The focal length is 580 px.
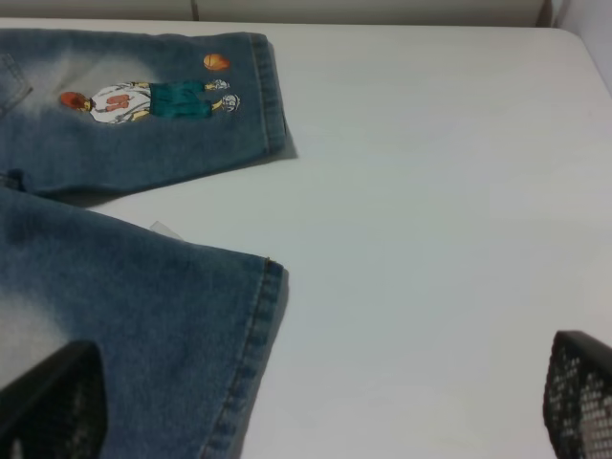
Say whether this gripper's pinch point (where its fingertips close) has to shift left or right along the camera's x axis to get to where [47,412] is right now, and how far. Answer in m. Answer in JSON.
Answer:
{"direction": "left", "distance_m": 0.047}

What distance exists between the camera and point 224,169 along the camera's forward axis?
51.4 centimetres

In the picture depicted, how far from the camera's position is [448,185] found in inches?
20.06

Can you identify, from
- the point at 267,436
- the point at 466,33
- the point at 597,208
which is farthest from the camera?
the point at 466,33

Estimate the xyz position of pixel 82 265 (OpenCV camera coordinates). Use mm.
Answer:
(-169, 27, 441)

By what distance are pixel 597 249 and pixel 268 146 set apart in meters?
0.29

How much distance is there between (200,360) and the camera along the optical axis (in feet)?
1.30

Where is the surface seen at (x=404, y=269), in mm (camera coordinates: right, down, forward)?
(75, 31, 453)

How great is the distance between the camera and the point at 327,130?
1.804 feet

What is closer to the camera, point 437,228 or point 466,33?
point 437,228

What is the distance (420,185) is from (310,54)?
210mm

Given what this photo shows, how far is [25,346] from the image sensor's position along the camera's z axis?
40.7 centimetres

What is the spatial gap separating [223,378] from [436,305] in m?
0.16

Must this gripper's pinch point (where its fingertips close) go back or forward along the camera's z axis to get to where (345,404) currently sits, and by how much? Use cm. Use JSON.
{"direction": "forward", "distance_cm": 26.4}

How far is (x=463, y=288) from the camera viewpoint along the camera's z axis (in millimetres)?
443

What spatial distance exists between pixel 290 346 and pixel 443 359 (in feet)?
0.35

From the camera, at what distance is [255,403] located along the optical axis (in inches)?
15.04

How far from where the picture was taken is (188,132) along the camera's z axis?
1.755ft

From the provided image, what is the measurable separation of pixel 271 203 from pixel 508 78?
0.29m

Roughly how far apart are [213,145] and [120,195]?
0.304 ft

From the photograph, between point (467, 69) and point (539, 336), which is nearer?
point (539, 336)

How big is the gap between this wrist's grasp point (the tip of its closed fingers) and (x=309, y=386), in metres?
0.28

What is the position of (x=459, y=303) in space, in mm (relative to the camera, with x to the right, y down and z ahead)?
(113, 55, 435)

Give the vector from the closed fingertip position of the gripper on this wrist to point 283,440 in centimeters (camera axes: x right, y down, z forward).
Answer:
(-1.8, 10.2, 24.8)

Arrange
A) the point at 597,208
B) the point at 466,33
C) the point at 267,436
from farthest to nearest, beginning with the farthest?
the point at 466,33
the point at 597,208
the point at 267,436

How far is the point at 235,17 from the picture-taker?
27.08 inches
